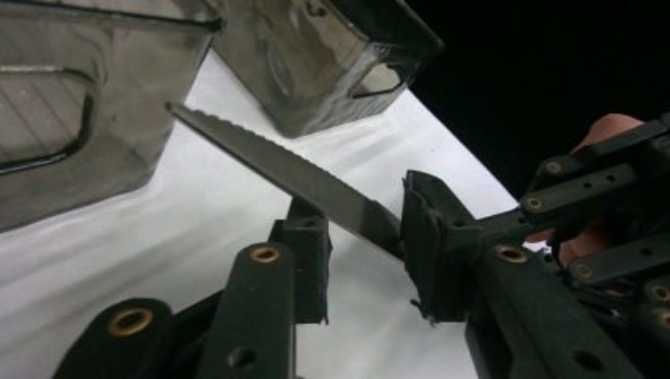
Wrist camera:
<question>Check whether point column 631, row 285 lies at a greater depth than point column 158, row 97.
[A] No [B] Yes</question>
<answer>[B]</answer>
<question>Point column 169, row 35 further away than point column 103, row 264?
[A] Yes [B] No</question>
<answer>[B]</answer>
<question>Is point column 395, row 138 located more distant from the camera compared to point column 326, row 348?
[A] Yes [B] No</question>
<answer>[A]</answer>
<question>I need to know if point column 424, row 217 is closer than 200 mm to the camera.
[A] No [B] Yes</question>
<answer>[B]</answer>
<question>How far is point column 395, row 138 away from point column 326, row 348?
[A] 391 mm [B] 207 mm [C] 110 mm</question>
<answer>[B]</answer>
